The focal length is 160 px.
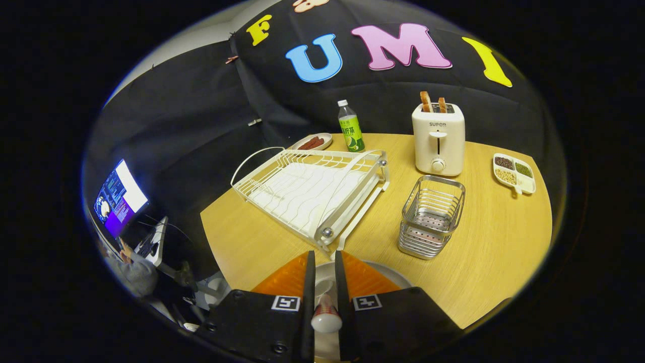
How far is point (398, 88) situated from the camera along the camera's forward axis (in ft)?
1.621

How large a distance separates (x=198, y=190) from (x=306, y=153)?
89.2 cm

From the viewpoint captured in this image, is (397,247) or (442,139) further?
(442,139)

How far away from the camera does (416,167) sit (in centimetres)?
39.6

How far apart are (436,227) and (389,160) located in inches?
11.61

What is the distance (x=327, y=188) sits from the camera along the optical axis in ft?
1.404

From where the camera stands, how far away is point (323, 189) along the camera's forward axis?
43.0 centimetres

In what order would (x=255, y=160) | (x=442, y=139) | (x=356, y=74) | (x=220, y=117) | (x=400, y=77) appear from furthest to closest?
(x=255, y=160)
(x=220, y=117)
(x=356, y=74)
(x=400, y=77)
(x=442, y=139)

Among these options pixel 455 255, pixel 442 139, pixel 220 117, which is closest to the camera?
pixel 455 255

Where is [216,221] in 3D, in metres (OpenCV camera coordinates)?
(-0.413, 0.142, 0.502)

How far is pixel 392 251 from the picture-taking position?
0.773 feet

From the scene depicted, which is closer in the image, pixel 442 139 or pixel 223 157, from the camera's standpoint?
pixel 442 139

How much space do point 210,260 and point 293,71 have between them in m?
1.571

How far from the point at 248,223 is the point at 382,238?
1.189 ft

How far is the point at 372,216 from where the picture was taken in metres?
0.317

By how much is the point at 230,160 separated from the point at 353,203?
1.022 metres

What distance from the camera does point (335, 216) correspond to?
24.5cm

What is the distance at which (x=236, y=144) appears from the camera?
0.994m

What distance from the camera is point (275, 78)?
0.753 meters

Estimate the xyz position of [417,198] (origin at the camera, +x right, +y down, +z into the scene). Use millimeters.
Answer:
(149, 19, 243)

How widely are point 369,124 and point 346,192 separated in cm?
50.1

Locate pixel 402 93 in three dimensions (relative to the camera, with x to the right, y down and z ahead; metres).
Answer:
(0.299, -0.435, 0.500)

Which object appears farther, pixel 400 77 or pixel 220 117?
pixel 220 117
